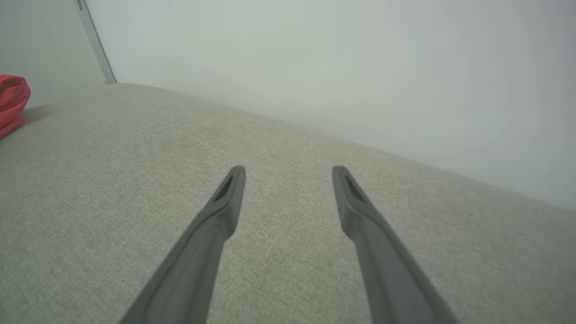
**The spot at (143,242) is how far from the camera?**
approx. 17.1cm

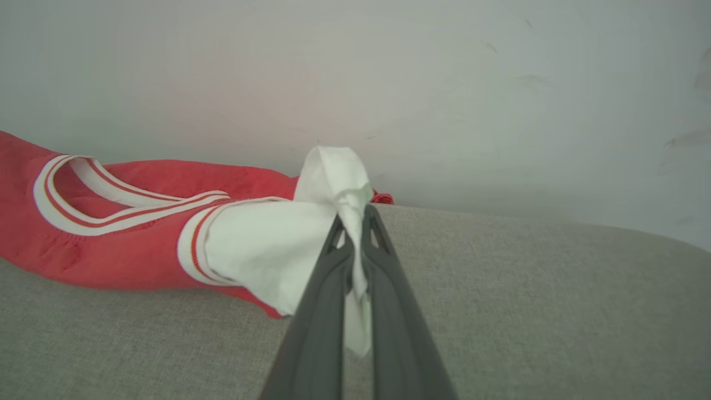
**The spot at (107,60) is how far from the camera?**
approx. 30.0cm

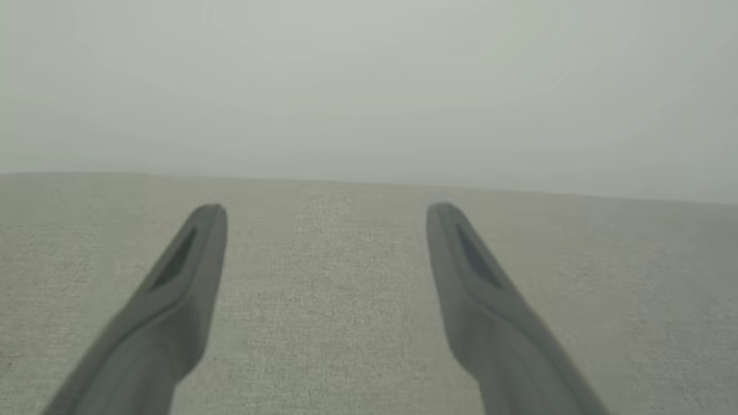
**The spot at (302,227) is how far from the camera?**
approx. 39.9cm

